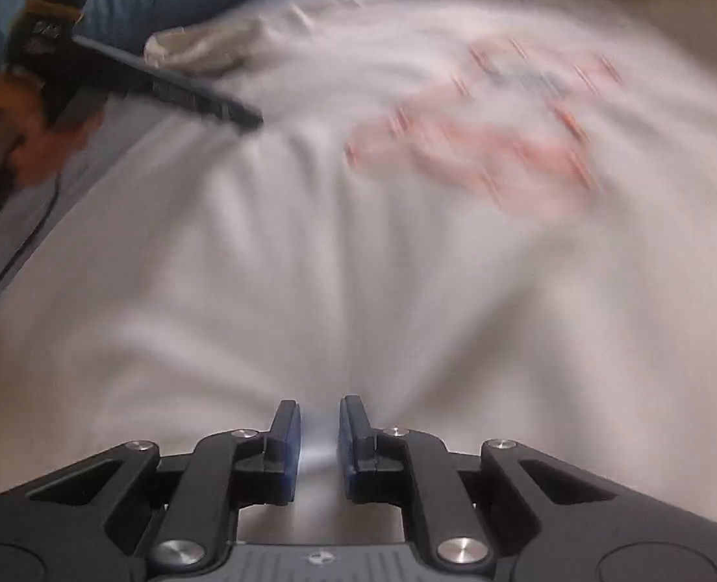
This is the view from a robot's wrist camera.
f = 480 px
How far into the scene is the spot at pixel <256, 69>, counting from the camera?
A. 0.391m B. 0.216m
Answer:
A. 0.391m
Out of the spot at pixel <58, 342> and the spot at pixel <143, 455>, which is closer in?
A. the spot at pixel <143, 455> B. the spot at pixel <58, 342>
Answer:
A. the spot at pixel <143, 455>
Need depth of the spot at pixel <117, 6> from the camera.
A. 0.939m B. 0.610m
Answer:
B. 0.610m
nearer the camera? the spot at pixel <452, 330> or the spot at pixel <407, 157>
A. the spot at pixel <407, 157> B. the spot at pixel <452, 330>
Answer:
B. the spot at pixel <452, 330>
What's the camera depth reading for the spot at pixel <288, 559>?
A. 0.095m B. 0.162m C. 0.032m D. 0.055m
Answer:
D. 0.055m
